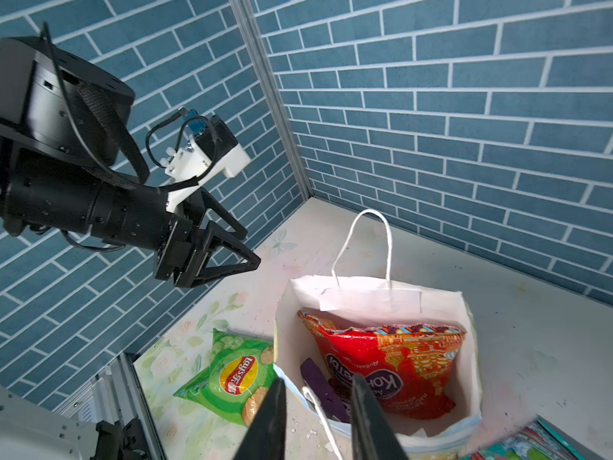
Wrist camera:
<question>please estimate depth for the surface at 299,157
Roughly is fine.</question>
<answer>0.88 m, roughly.</answer>
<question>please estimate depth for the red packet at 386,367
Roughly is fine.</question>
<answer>I'd estimate 0.35 m.</answer>
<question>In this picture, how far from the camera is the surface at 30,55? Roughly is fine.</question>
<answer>Its depth is about 0.17 m.</answer>
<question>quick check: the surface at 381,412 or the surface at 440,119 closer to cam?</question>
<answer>The surface at 381,412.</answer>
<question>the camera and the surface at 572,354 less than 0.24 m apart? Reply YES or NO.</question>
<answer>NO</answer>
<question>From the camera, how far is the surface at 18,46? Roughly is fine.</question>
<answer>Close to 0.17 m.</answer>
